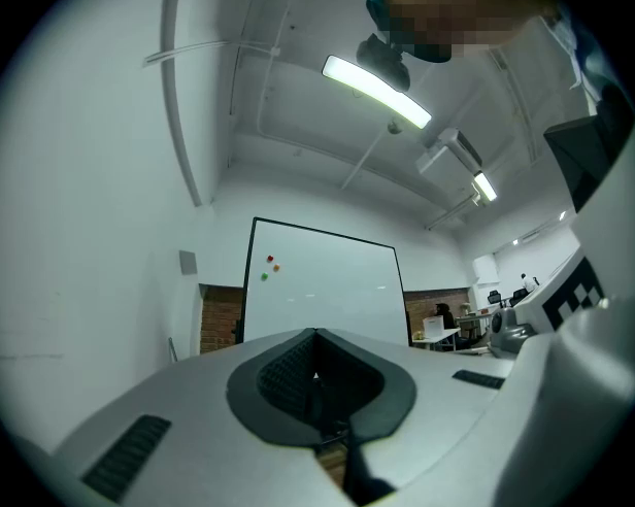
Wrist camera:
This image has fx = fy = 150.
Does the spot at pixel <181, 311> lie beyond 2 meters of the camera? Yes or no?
No.
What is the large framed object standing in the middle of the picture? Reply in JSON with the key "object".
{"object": "whiteboard"}
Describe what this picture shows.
A wide-angle view, with pale robot or gripper parts in the foreground, looks up into a white room with strip lights on the ceiling, a large board and some desks in the background.
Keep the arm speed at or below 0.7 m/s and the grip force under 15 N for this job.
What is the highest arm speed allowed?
0.7 m/s
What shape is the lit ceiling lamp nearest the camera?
Long, narrow strip
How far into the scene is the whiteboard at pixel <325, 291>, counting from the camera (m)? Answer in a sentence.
I'd estimate 0.88 meters.
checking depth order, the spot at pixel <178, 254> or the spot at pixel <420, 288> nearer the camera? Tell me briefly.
Looks like the spot at pixel <178, 254>.
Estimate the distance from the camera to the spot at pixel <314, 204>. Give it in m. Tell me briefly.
Close to 2.00 meters.
